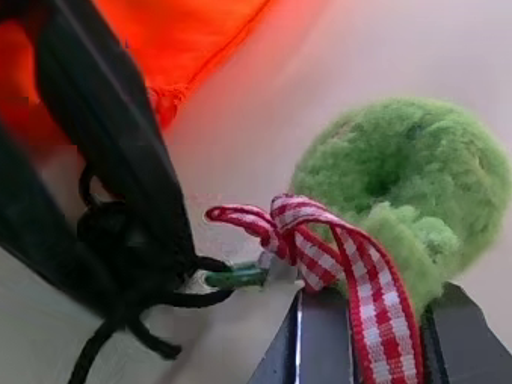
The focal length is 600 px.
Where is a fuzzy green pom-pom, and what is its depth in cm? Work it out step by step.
Location: (419, 177)
Edge pixels: (343, 114), (482, 251)
Size in the image = sqrt((482 - 343)^2 + (251 - 114)^2) = 195 px
Actual size ≈ 3.3 cm
Depth = focal length * actual size / size in the image = 600 * 3.3 / 195 = 10.2 cm
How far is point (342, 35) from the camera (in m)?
0.18
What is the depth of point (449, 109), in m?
0.10
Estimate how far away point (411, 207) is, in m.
0.09
